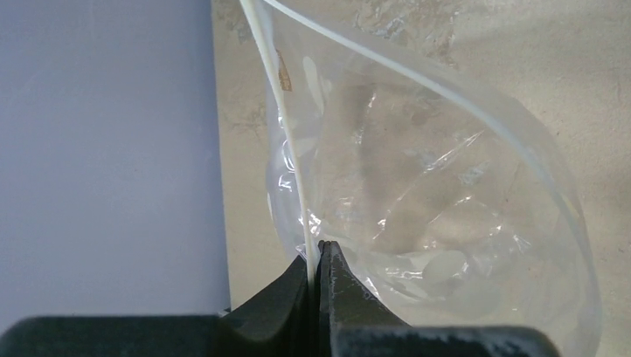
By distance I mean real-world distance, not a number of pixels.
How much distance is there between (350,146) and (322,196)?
2.04 inches

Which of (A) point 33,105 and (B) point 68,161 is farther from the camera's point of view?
(B) point 68,161

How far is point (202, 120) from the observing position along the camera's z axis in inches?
19.87

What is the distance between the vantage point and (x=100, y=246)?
432mm

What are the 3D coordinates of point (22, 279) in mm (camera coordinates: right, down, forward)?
(-284, 99, 382)

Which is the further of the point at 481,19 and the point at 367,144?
the point at 367,144

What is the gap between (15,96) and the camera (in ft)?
1.202

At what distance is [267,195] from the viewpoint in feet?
1.450

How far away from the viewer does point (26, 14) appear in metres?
0.367

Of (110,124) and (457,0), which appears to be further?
(110,124)

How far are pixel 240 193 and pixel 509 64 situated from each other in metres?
0.337

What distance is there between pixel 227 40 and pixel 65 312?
348mm

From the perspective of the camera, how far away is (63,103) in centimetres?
39.4

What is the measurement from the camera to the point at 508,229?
0.864 feet

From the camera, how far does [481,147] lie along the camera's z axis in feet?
0.874

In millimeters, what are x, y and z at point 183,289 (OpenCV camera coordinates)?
(-175, 149, 513)

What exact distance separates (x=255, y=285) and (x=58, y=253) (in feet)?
0.706

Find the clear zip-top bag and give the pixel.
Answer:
[439,198]
